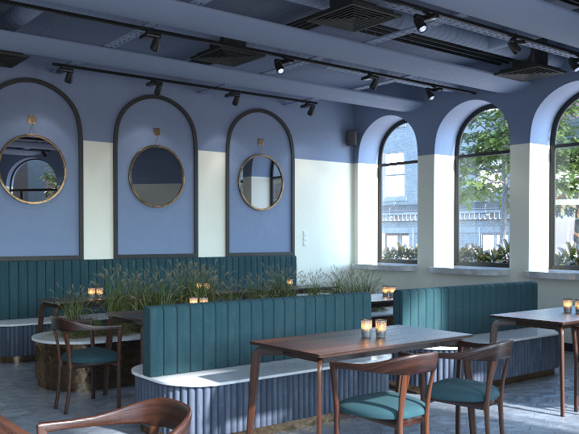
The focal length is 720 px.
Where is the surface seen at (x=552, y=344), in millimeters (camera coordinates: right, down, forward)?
(2709, 1312, 7412)

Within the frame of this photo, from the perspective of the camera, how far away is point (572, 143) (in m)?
9.65

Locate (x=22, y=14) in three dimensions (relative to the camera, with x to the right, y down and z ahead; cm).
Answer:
(-260, -197, 698)

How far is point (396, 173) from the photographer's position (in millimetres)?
12090

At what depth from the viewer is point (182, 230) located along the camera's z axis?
32.9 feet

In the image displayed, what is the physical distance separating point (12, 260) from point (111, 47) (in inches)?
112

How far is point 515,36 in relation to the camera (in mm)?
7352

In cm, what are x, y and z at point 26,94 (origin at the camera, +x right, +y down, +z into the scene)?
(-321, -149, 871)

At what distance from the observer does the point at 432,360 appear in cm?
404

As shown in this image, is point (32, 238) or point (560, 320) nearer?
point (560, 320)

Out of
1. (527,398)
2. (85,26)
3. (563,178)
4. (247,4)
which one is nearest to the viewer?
(527,398)

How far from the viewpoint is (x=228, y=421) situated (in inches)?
192

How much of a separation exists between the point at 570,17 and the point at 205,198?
5.44m

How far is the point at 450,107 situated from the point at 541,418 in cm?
589

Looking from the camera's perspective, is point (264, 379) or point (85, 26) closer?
point (264, 379)

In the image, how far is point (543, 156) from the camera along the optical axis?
981 centimetres

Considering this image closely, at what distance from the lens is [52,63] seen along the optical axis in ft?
27.6

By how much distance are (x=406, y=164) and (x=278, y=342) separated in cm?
774

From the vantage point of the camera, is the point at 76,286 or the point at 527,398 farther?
the point at 76,286

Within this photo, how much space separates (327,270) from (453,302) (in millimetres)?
4795

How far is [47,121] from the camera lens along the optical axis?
8866mm

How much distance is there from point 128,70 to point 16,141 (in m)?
1.84

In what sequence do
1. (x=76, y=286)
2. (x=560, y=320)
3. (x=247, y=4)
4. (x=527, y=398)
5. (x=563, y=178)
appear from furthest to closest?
(x=563, y=178) → (x=76, y=286) → (x=247, y=4) → (x=527, y=398) → (x=560, y=320)
